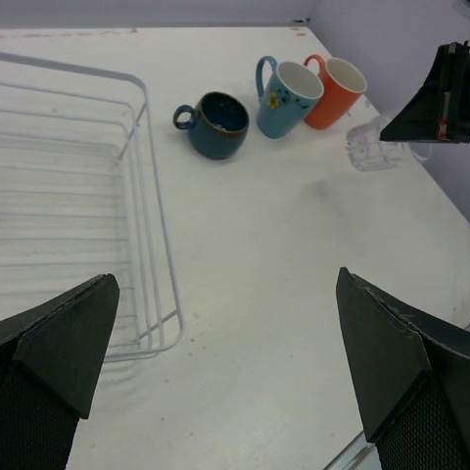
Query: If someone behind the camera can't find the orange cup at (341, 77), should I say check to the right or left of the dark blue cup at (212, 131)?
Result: right
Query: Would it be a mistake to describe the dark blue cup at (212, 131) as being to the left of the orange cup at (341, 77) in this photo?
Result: no
